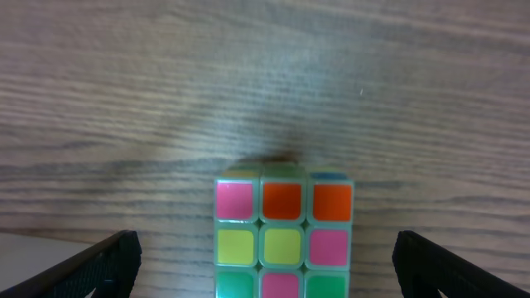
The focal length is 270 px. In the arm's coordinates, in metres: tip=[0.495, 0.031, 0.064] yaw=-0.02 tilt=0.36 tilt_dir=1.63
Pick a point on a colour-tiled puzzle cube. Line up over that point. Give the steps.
Colour-tiled puzzle cube: pixel (284, 203)
Going straight down, the gripper lands at: (263, 232)
Offset right in the picture: about 0.008 m
Offset up in the picture: about 0.012 m
Picture right, in the arm's axes = (cos(yaw), sin(yaw)) = (cos(-0.02), sin(-0.02)) = (1.000, -0.020)
Picture up, in the arm's axes = (-sin(yaw), cos(yaw)) = (0.020, 1.000)
Move = offset right * picture right + offset up * picture up = 0.008 * (1.000, -0.020) + 0.012 * (0.020, 1.000) = (0.008, 0.012) m
Target = tip + move = (0.495, 0.031) + (0.008, 0.012) = (0.503, 0.043) m
Length of the move = sqrt(0.008^2 + 0.012^2) = 0.014 m
Already lined up (within 0.02 m)? 0.014 < 0.02, so yes
